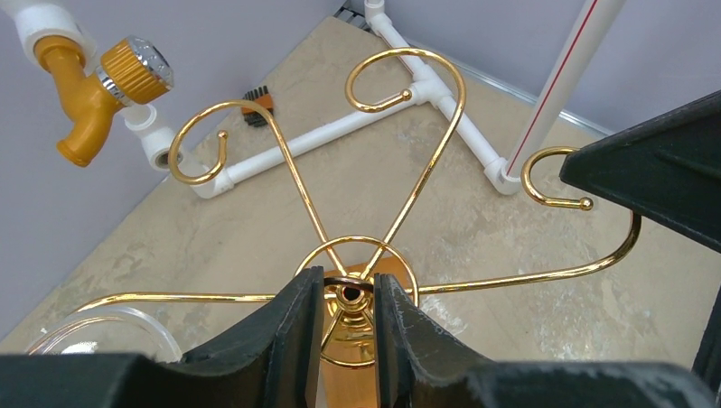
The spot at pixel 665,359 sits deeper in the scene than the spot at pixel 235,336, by 14 in.
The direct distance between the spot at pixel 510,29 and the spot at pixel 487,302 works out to 16 in.
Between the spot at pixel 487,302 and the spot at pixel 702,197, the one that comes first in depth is the spot at pixel 702,197.
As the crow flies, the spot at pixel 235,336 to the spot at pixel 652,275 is 22 in.
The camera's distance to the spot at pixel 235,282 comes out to 20 in.
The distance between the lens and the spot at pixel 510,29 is 23 in.
